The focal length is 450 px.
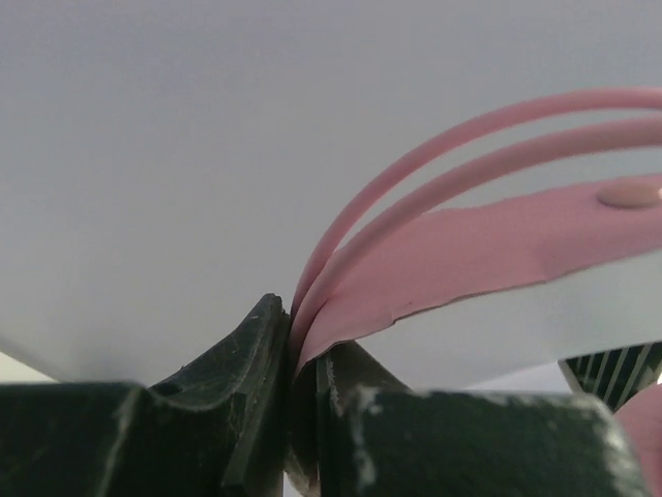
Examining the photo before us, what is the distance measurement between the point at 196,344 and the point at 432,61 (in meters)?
0.599

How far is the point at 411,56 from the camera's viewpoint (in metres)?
0.469

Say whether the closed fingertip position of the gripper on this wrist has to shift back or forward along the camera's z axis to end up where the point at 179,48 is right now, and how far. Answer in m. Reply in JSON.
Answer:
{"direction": "forward", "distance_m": 0.272}

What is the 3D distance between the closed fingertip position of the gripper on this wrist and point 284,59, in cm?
36.4

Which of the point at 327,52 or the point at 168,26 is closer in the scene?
the point at 168,26

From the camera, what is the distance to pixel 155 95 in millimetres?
453

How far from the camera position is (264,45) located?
1.420 ft

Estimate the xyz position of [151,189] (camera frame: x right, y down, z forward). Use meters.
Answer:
(-0.219, -0.071, 0.540)

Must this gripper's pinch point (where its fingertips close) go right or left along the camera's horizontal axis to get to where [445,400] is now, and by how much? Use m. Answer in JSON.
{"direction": "right", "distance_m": 0.019}

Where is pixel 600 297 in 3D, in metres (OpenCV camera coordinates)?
(0.526, 0.096, 0.884)

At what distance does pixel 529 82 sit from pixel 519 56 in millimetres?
39

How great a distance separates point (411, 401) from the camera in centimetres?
3.4

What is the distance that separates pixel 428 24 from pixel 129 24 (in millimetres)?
284

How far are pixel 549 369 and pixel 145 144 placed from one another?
1003 millimetres

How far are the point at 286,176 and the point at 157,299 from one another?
30.6 centimetres

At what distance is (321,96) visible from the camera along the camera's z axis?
484 mm

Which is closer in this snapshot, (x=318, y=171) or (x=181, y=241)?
(x=318, y=171)

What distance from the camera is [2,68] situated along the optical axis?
0.413 meters

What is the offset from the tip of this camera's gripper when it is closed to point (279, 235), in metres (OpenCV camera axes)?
(-0.062, -0.037, 0.481)

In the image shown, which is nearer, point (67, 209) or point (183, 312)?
point (67, 209)

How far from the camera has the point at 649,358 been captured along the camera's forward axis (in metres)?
2.546

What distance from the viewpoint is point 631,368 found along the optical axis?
8.635ft

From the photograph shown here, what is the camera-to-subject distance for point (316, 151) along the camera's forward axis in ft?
1.754

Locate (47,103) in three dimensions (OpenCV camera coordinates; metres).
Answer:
(-0.289, -0.148, 0.443)

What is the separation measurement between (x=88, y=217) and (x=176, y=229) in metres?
0.109

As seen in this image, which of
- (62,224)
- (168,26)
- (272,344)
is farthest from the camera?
(62,224)

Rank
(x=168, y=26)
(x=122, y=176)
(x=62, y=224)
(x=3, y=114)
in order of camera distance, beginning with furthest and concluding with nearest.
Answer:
(x=62, y=224), (x=122, y=176), (x=3, y=114), (x=168, y=26)
